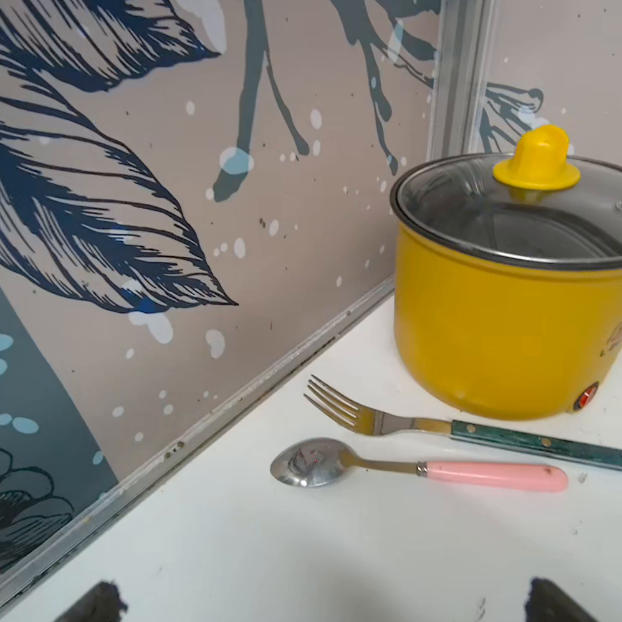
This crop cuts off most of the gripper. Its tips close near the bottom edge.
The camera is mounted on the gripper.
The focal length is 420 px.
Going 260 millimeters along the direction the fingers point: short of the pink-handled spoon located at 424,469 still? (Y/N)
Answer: N.
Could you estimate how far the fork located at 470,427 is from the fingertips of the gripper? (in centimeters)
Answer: 20.9
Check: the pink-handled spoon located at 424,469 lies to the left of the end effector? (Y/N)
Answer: N.
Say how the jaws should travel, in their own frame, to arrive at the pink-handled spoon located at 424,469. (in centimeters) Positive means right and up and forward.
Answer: 6.5, -8.6, 14.4
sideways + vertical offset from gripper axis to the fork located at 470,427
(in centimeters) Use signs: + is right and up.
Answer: 10.0, -7.4
